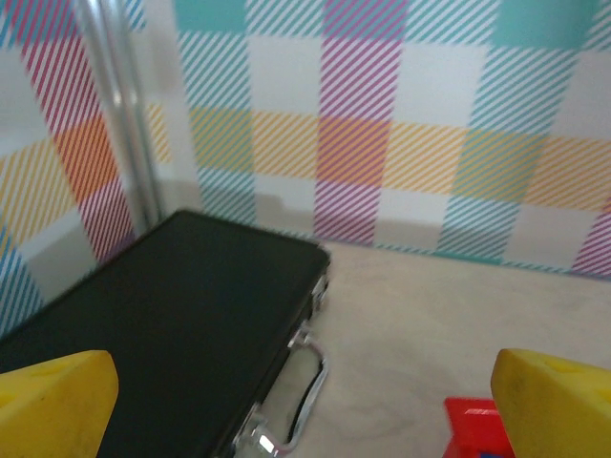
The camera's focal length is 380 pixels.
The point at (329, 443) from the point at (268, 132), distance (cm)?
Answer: roughly 35.9 cm
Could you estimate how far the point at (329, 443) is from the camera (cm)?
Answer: roughly 29.6 cm
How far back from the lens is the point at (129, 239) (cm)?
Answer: roughly 56.4 cm
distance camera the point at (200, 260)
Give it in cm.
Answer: roughly 37.7 cm
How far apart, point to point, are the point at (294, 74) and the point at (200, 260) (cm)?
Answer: roughly 24.3 cm
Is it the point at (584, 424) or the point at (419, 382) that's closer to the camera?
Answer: the point at (584, 424)
